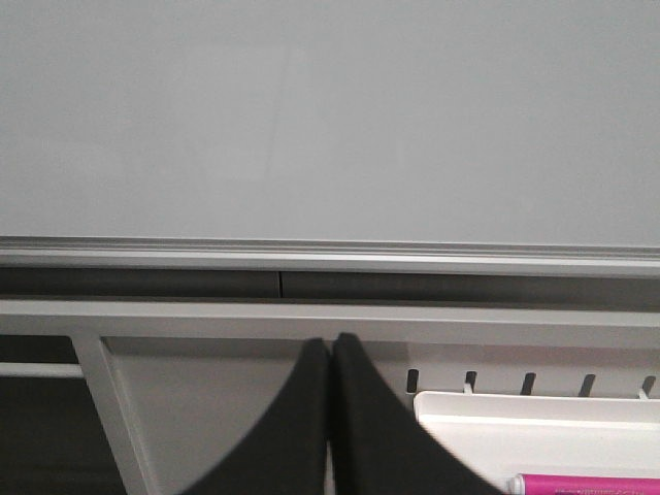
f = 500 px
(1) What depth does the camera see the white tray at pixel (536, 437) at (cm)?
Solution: 37.4 centimetres.
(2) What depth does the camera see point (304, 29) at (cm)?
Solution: 24.7 centimetres.
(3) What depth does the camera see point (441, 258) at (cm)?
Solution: 30.4 centimetres.
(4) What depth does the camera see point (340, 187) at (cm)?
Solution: 28.7 centimetres.
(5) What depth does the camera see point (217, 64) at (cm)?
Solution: 25.3 centimetres.
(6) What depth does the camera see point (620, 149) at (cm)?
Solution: 27.9 centimetres.
